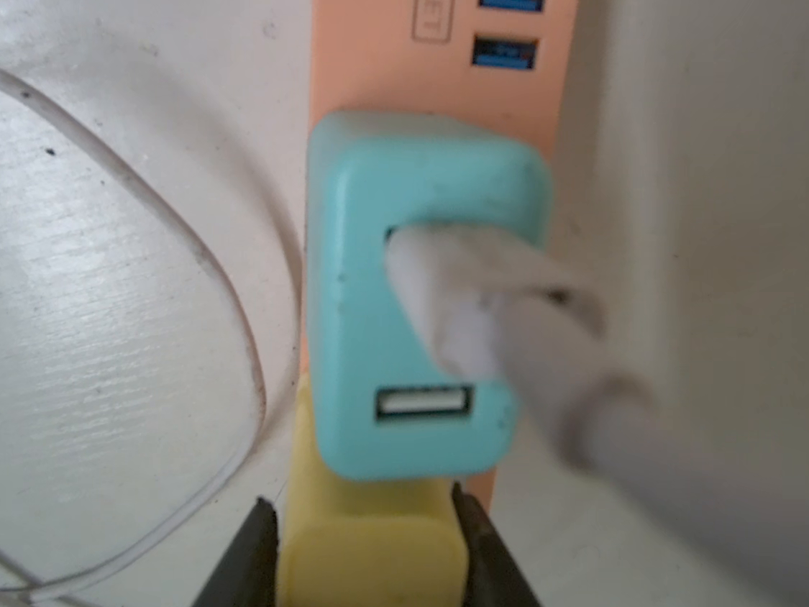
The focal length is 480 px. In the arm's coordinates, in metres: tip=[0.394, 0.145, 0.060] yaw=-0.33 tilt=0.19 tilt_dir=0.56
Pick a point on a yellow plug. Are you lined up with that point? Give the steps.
Yellow plug: at (372, 571)
Going straight down, the gripper lands at: (360, 530)
Offset right in the image ≈ 0.000 m
Offset up in the image ≈ 0.014 m (as if seen from straight overhead; perspective puts the point's pixel below the landing spot)
Image right, in the arm's axes = (cos(yaw), sin(yaw)) = (cos(-0.33), sin(-0.33)) = (0.946, -0.324)
Image up, in the arm's axes = (-sin(yaw), cos(yaw)) = (0.324, 0.946)
Move = offset right · image right + offset up · image up = 0.000 · (0.946, -0.324) + 0.014 · (0.324, 0.946) = (0.005, 0.013) m
Goal = tip + move = (0.394, 0.145) + (0.005, 0.013) = (0.399, 0.158) m
Length of the move = √(0.005² + 0.013²) = 0.014 m
Lined up (within 0.02 m)? 0.014 < 0.02, so yes
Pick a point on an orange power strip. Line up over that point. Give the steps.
Orange power strip: at (360, 55)
Going straight down, the gripper lands at: (360, 530)
Offset right in the image ≈ 0.002 m
Offset up in the image ≈ 0.082 m
Image right, in the arm's axes = (cos(yaw), sin(yaw)) = (cos(-0.33), sin(-0.33)) = (0.946, -0.324)
Image up, in the arm's axes = (-sin(yaw), cos(yaw)) = (0.324, 0.946)
Move = offset right · image right + offset up · image up = 0.002 · (0.946, -0.324) + 0.082 · (0.324, 0.946) = (0.028, 0.077) m
Goal = tip + move = (0.394, 0.145) + (0.028, 0.077) = (0.422, 0.222) m
Length of the move = √(0.028² + 0.077²) = 0.082 m
Lined up already (within 0.02 m)? 0.082 ≥ 0.02, so no
